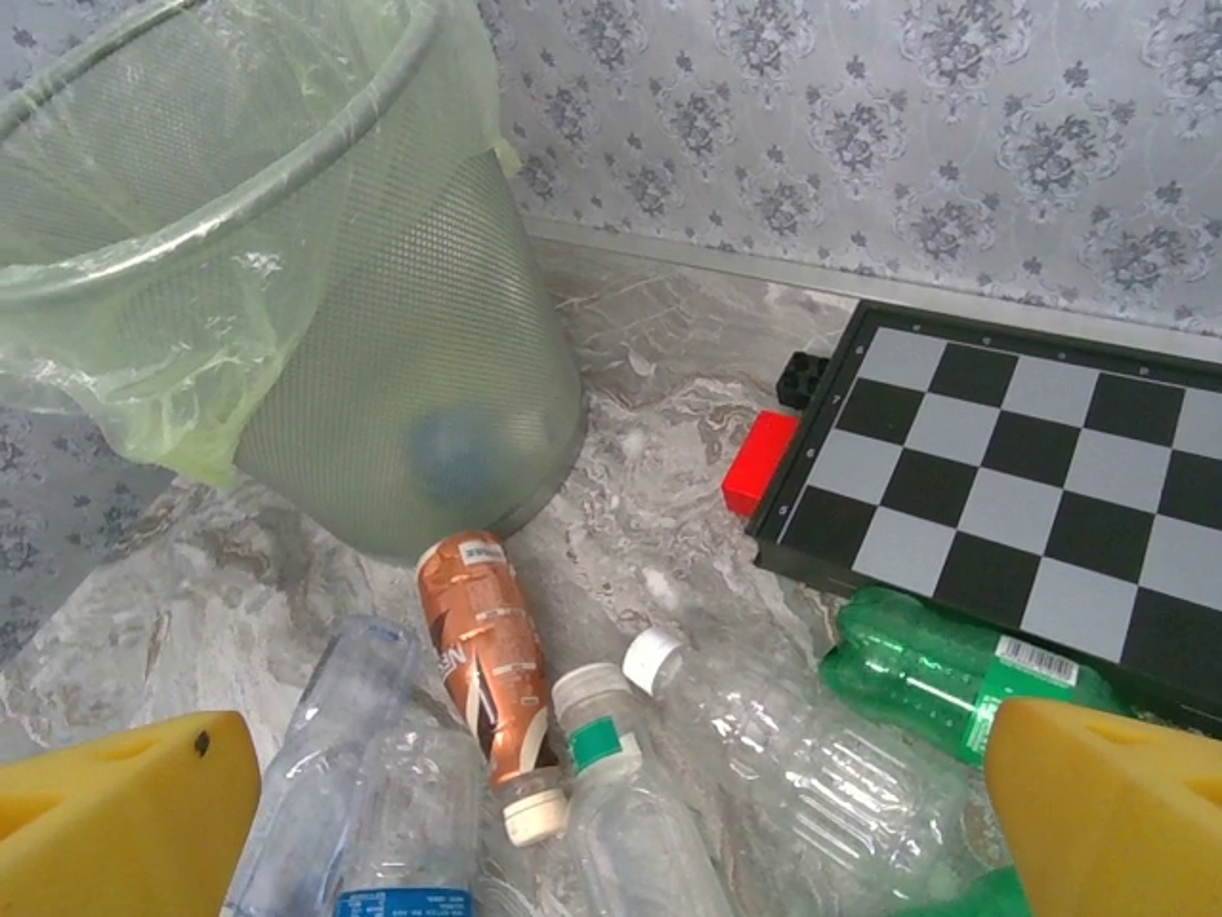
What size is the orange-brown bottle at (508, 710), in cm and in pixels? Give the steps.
Physical size ≈ 16.4 cm
Opposite edges: (451, 538), (550, 835)
Size in pixels = √((550 - 451)² + (835 - 538)²) = 313 px
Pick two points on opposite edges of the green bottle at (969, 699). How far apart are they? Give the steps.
Physical size ≈ 5.6 cm
Opposite edges: (949, 752), (996, 633)
Size in pixels = √((996 - 949)² + (752 - 633)²) = 128 px
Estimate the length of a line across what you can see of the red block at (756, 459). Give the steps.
Physical size ≈ 6.5 cm
Opposite edges: (731, 511), (779, 416)
Size in pixels = √((779 - 731)² + (511 - 416)²) = 106 px
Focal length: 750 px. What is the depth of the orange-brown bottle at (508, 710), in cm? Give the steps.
Distance from the camera = focal length × physical size / size in pixels = 750 × 16.4 / 313 = 39.3 cm
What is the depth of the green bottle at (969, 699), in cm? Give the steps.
Distance from the camera = focal length × physical size / size in pixels = 750 × 5.6 / 128 = 32.8 cm
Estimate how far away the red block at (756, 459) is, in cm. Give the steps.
Distance from the camera = focal length × physical size / size in pixels = 750 × 6.5 / 106 = 46.0 cm
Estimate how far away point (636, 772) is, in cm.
34.8
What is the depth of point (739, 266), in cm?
59.9
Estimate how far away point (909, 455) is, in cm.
40.4
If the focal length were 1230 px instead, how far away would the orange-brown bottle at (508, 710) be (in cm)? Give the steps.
Distance from the camera = focal length × physical size / size in pixels = 1230 × 16.4 / 313 = 64.4 cm
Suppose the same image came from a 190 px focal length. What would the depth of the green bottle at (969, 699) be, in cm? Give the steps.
Distance from the camera = focal length × physical size / size in pixels = 190 × 5.6 / 128 = 8.3 cm
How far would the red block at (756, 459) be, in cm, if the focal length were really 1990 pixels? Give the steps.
Distance from the camera = focal length × physical size / size in pixels = 1990 × 6.5 / 106 = 122.0 cm
